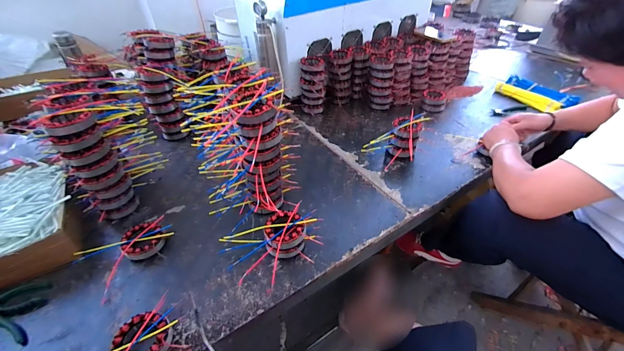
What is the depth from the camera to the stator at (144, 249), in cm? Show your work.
Edges: (89, 256), (164, 214)
Real span parallel to the image plane ≈ 19.1 cm
Apparent span = √((164 − 89)² + (256 − 214)²) = 86 px
Focal length ≈ 280 px
Depth = focal length × real span / apparent span = 280 × 19.1 / 86 = 62.2 cm
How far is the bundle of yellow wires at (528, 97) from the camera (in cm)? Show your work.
Edges: (495, 85), (559, 109)
Real span parallel to the image plane ≈ 26.1 cm
Apparent span = √((559 − 495)² + (109 − 85)²) = 68 px
Depth = focal length × real span / apparent span = 280 × 26.1 / 68 = 107.5 cm
